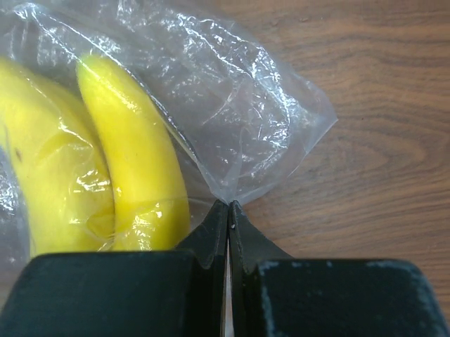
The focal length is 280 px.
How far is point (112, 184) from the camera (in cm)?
13.1
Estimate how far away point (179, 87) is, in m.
0.187
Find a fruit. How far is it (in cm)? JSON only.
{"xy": [150, 198], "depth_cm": 12.8}
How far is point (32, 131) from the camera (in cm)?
13.3
